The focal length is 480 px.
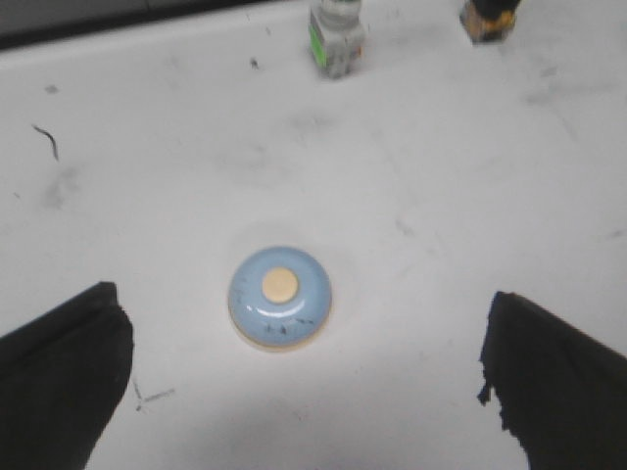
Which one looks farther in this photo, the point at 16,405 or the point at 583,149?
the point at 583,149

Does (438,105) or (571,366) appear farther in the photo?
(438,105)

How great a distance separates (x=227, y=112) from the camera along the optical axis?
1.146 feet

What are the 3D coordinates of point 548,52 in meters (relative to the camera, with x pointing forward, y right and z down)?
(0.396, 0.191, -0.132)

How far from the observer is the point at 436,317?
0.985ft

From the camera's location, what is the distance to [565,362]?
3.01 inches

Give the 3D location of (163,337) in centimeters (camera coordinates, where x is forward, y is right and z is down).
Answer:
(28.3, -8.9, 7.3)

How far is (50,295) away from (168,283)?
0.07 meters

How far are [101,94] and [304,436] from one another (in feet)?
0.88

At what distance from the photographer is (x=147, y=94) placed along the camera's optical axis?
1.151ft

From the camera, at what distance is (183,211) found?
0.32 metres

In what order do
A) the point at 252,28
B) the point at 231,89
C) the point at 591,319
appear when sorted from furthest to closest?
the point at 252,28, the point at 231,89, the point at 591,319

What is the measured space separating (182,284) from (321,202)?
4.12 inches

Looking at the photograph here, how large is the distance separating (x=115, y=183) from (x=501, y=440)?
0.28 m

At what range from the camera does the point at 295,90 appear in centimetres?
36.2

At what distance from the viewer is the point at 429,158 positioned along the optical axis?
0.34 m

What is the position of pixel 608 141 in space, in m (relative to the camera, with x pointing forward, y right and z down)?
(0.363, 0.221, -0.054)

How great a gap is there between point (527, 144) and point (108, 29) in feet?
1.09

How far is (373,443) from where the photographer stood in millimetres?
269

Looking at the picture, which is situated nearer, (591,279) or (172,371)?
(172,371)

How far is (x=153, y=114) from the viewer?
34.4 cm

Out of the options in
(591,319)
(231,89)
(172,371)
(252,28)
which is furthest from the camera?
(252,28)

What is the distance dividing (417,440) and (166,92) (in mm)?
284
